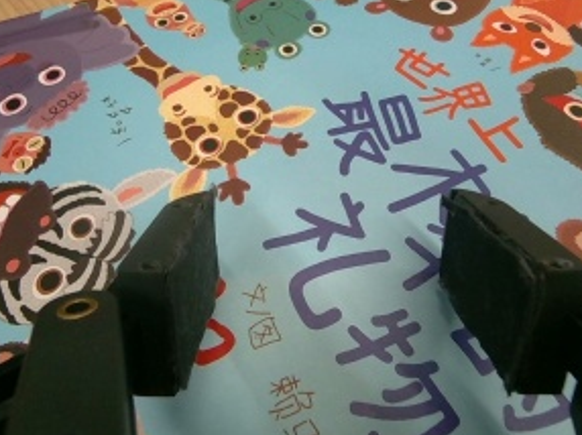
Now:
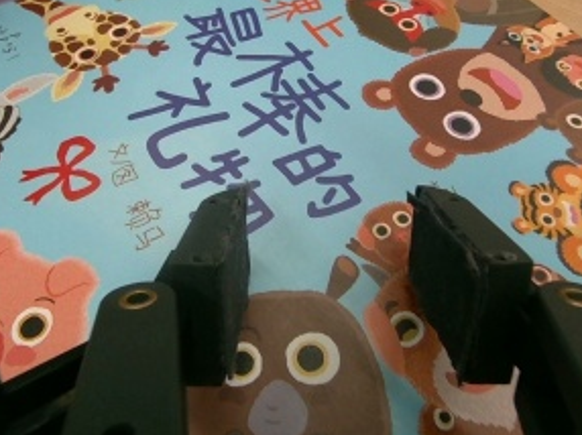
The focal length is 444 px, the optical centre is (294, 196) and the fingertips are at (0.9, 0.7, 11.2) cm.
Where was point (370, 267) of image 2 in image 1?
out of view
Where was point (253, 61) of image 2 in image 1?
[413, 176]
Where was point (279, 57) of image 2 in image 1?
[445, 173]
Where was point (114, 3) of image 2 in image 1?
[238, 74]
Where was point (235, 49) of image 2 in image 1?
[389, 155]
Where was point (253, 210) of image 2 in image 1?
[431, 409]
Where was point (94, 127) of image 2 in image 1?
[223, 254]
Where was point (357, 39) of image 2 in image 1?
[541, 154]
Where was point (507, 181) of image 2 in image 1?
out of view
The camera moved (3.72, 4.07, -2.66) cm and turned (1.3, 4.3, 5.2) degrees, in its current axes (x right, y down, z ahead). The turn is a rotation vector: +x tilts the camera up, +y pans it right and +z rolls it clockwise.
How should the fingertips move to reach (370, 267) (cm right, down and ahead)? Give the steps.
In image 1: out of view, so can't triangulate
Depth by eye ~ 11.1 cm
Right of the camera = (x - centre x) * depth / focal length = (370 - 294) * 11.1 / 444 = 1.9 cm
Down from the camera = (y - centre y) * depth / focal length = (267 - 196) * 11.1 / 444 = 1.8 cm
Offset = (right, down, depth) - fingertips = (1.9, 1.8, 11.1) - (0.9, 0.7, 11.2) = (1.0, 1.1, -0.1) cm
Would the fingertips close on that exact spot? maybe
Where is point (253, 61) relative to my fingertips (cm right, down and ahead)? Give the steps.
In image 1: (413, 176)
Lens distortion: small
Corrected for the turn = (413, 176) rotated by (-1.3, -4.3, -5.2) degrees = (376, 177)
Parallax in x = 376 - 253 = 123 px
Pixels from centre = 376 - 294 = 82 px
Depth = (focal length * move right - pixels from centre * move ahead) / parallax = (444 * 3.72 - 82 * (-2.66)) / 123 = (1651.68 - (-218.12)) / 123 = 1869.8 / 123 = 15.2 cm
Right of the camera = (x - centre x) * depth / focal length = (253 - 294) * 15.2 / 444 = -1.4 cm
Down from the camera = (y - centre y) * depth / focal length = (61 - 196) * 15.2 / 444 = -4.6 cm
Offset = (right, down, depth) - fingertips = (-1.4, -4.6, 15.2) - (0.9, 0.7, 11.2) = (-2.3, -5.3, 4.0) cm
Would the fingertips close on that exact spot? no
